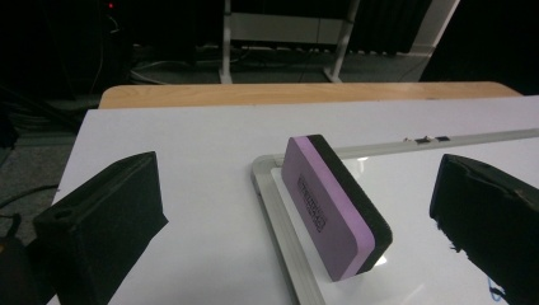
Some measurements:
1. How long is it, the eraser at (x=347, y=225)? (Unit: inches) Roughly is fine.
4
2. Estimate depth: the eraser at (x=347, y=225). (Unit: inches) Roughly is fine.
7
